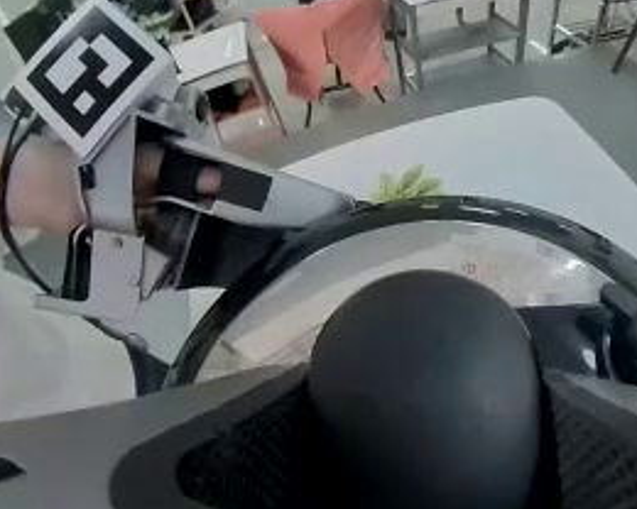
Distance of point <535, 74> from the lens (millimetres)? 1653 millimetres
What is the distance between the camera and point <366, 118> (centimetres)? 187.8 centimetres
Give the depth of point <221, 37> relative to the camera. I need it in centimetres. 164.7 centimetres
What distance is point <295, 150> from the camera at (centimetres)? 192.9 centimetres
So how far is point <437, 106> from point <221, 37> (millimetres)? 1142 millimetres
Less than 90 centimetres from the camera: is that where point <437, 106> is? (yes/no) No
